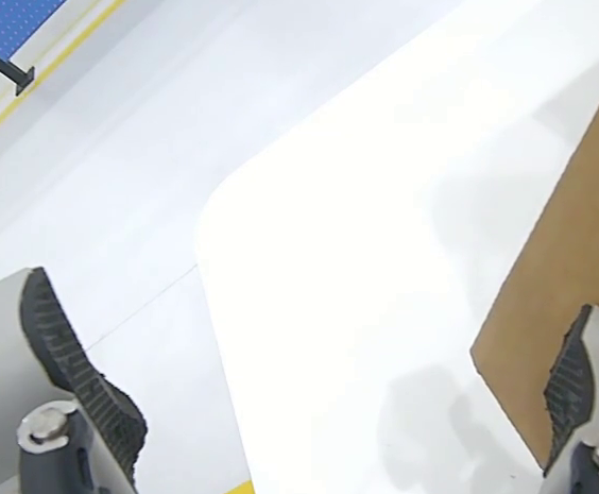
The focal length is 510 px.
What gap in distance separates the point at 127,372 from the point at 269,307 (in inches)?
48.29

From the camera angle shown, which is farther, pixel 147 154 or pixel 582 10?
pixel 147 154

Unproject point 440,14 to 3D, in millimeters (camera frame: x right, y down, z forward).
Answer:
(370, -611, 1359)

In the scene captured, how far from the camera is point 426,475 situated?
0.282 metres

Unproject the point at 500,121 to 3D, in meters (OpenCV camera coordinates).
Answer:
(0.122, -0.076, 0.307)

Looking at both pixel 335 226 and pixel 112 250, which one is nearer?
pixel 335 226

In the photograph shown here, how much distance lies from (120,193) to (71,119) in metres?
0.639

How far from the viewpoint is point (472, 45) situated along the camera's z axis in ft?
1.113

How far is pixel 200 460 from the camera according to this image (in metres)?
1.182

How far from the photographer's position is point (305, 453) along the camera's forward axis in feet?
1.001

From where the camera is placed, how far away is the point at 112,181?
186.4 centimetres

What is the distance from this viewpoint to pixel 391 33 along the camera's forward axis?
142.4cm

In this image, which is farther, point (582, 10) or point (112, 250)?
point (112, 250)

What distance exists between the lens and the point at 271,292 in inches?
13.39

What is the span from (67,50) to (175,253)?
5.185ft

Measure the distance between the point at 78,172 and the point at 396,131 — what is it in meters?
1.922

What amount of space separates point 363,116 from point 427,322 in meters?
0.155

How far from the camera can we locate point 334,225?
339 mm

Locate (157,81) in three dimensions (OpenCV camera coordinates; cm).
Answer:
(-52.9, -61.8, 197.5)

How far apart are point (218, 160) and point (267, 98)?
9.50 inches

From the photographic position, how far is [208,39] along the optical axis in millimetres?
1903
